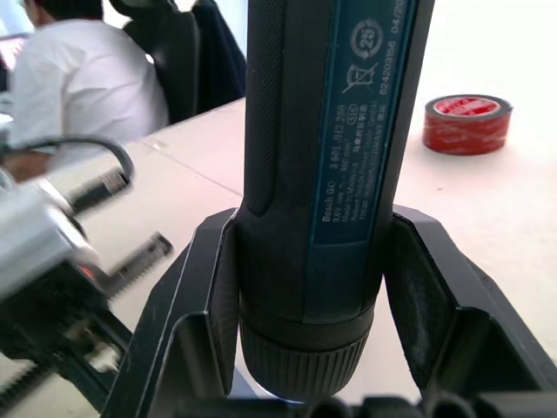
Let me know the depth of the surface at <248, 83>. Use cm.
6.8 cm.
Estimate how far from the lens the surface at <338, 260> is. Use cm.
7.4 cm.
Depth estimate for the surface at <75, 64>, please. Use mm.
834 mm.
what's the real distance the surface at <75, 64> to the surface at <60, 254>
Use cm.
90.1 cm.
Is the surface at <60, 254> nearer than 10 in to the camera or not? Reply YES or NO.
YES.
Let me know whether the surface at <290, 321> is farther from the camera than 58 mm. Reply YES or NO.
YES.
